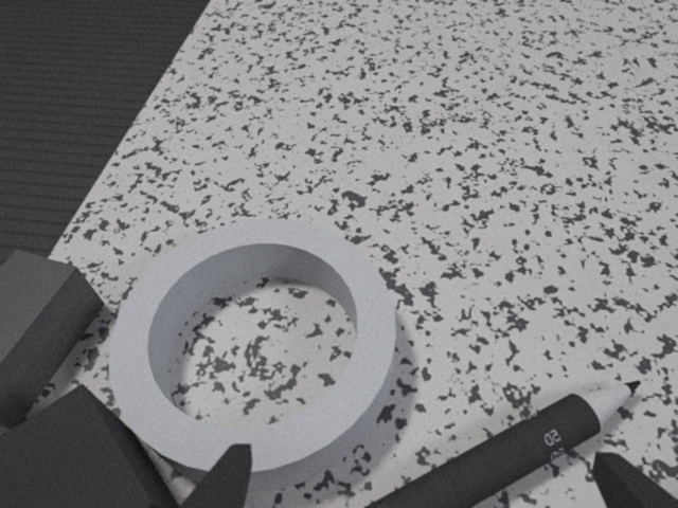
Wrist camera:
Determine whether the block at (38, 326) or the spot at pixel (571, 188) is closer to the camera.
The block at (38, 326), by the look of it.
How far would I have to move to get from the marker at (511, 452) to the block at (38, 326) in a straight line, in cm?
Best guess: 17.2 centimetres.
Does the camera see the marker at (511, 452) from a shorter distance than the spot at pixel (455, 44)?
Yep.
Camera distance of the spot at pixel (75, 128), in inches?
60.7 inches from the camera.
